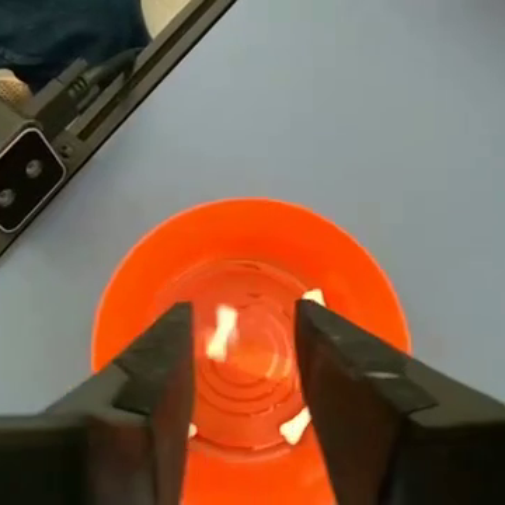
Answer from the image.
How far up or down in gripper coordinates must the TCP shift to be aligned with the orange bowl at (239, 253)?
21 millimeters down
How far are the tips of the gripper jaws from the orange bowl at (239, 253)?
about 109 millimeters
